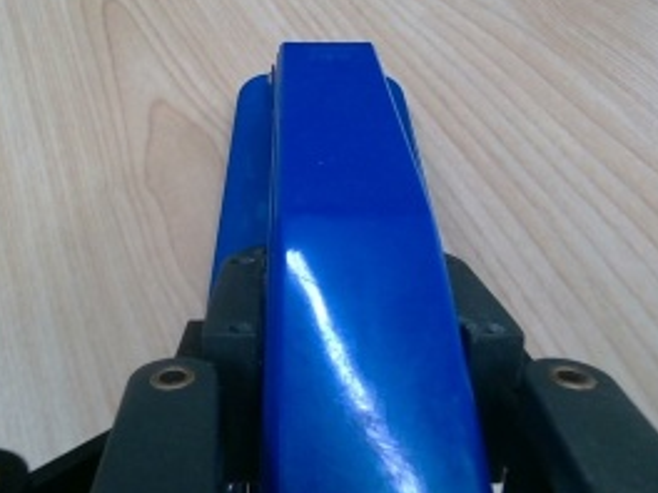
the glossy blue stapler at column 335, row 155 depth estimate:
10.0 centimeters
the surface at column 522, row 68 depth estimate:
18.4 centimeters
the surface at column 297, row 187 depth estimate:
9.3 centimeters
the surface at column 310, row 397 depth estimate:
6.8 centimeters
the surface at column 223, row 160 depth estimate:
15.6 centimeters
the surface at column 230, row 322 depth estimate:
7.7 centimeters
